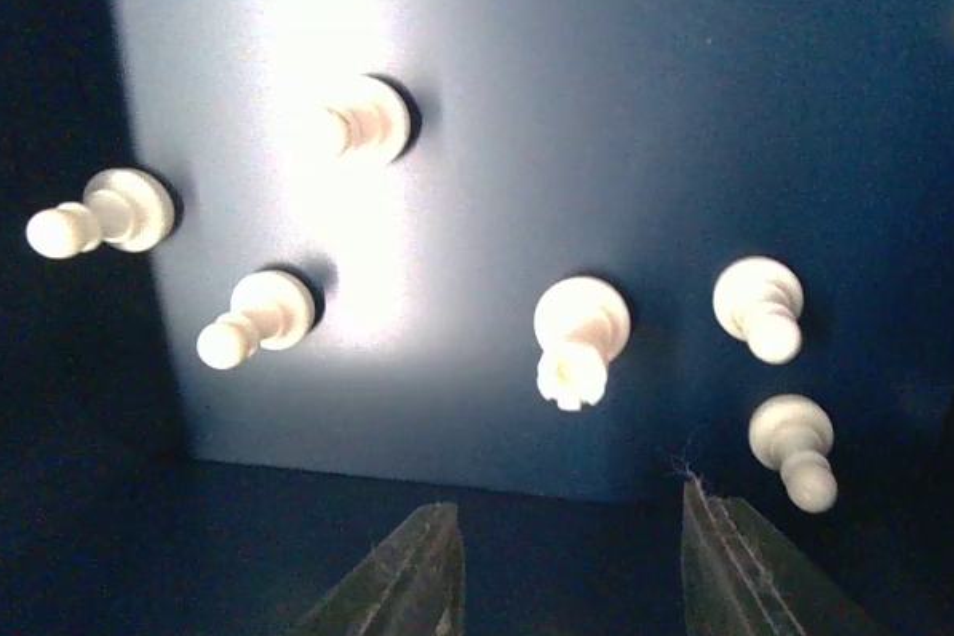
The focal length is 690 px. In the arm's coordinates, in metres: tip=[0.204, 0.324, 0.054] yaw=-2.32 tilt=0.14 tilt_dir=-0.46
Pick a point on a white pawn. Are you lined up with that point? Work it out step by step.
White pawn: at (120, 218)
Spot straight below the gripper: (599, 398)
Gap right in the picture ≈ -0.088 m
Gap up in the picture ≈ 0.040 m
Picture right, in the arm's axes = (cos(yaw), sin(yaw)) = (cos(-2.32), sin(-2.32)) = (-0.681, -0.732)
Picture up, in the arm's axes = (-sin(yaw), cos(yaw)) = (0.732, -0.681)
Move = gap right × picture right + gap up × picture up = -0.088 × (-0.681, -0.732) + 0.040 × (0.732, -0.681) = (0.089, 0.037) m
Goal = tip + move = (0.204, 0.324) + (0.089, 0.037) = (0.293, 0.361) m
Distance to move = √(0.089² + 0.037²) = 0.096 m
Lined up (within 0.02 m)? 0.096 ≥ 0.02, so no
